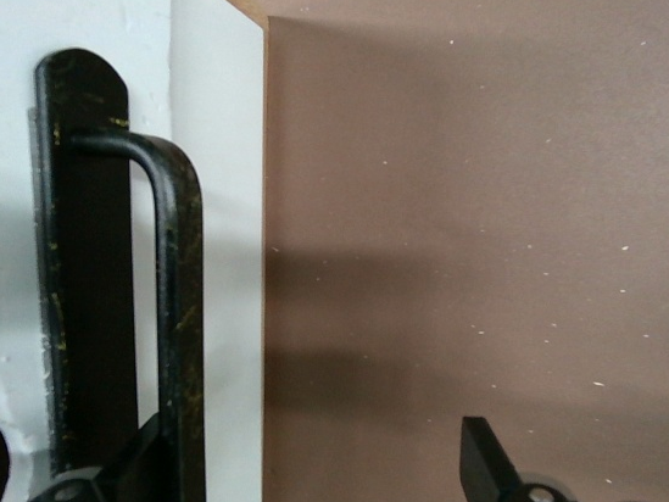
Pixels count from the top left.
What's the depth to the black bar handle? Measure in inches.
The black bar handle is at a depth of 4.7 inches.
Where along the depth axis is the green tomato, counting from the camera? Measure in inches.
There isn't a green tomato in this view.
